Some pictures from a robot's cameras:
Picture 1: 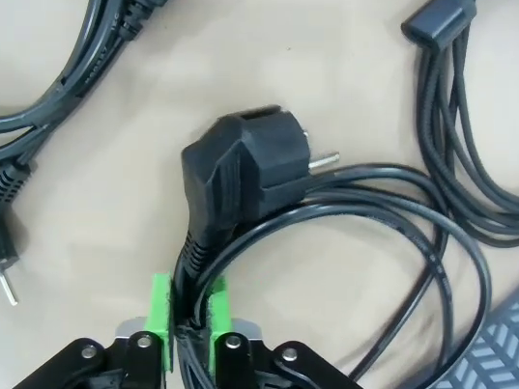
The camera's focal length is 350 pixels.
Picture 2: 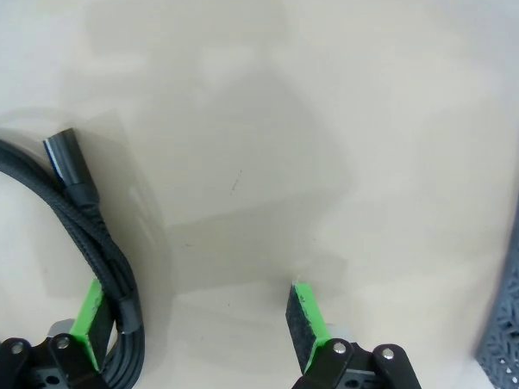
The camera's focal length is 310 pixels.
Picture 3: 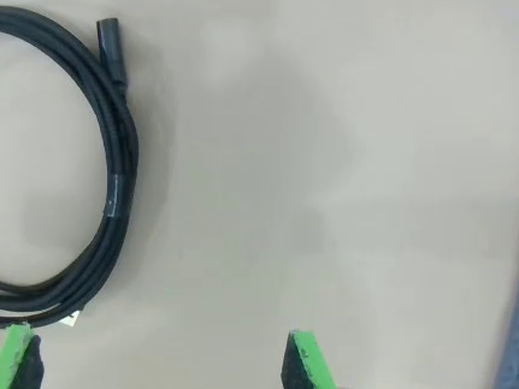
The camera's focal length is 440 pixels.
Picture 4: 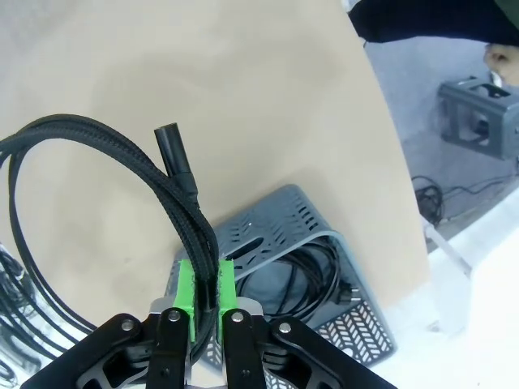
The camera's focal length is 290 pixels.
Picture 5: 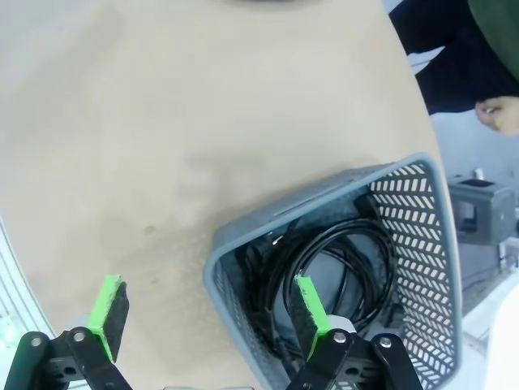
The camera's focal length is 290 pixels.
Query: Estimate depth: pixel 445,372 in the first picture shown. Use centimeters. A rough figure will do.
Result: 18
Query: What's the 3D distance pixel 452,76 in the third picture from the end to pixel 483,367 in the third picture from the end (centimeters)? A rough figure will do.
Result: 19
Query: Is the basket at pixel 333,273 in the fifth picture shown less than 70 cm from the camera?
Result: Yep.
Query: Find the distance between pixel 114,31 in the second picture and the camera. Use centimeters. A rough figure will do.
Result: 10
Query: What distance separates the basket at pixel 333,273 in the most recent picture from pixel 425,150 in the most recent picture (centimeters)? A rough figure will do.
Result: 22
